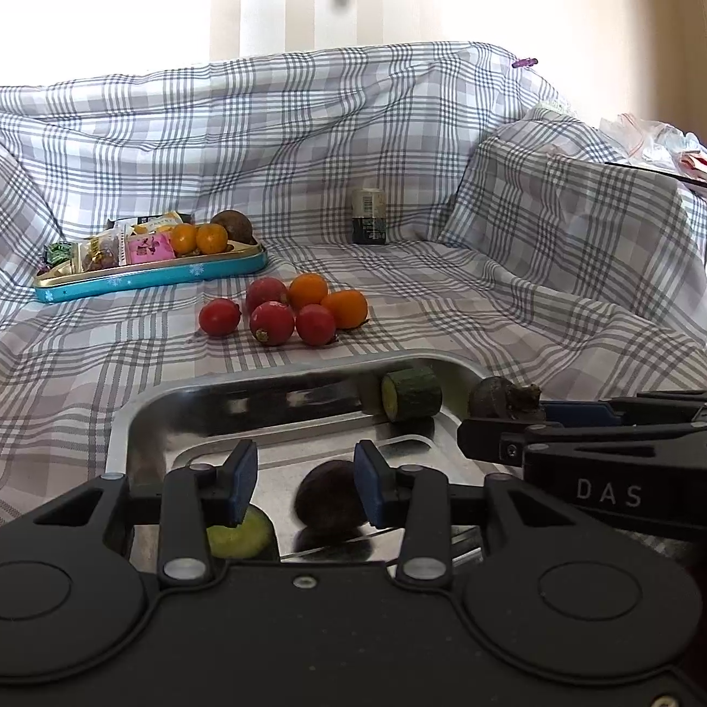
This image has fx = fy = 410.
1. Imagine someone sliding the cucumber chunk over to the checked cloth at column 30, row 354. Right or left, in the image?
left
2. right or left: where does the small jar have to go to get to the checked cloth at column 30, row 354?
left
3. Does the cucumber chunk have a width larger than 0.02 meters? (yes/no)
yes
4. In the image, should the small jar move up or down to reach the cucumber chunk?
down
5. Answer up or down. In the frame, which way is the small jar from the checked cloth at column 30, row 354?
up
